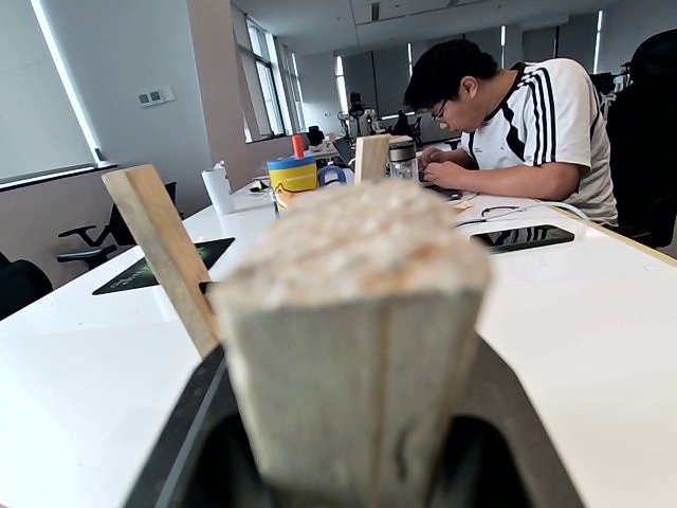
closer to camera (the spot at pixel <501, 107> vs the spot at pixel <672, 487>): the spot at pixel <672, 487>
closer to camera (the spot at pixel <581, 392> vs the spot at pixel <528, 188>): the spot at pixel <581, 392>
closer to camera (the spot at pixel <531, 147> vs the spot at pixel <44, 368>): the spot at pixel <44, 368>
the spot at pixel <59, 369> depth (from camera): 17 inches
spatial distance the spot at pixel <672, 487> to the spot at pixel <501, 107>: 37 inches
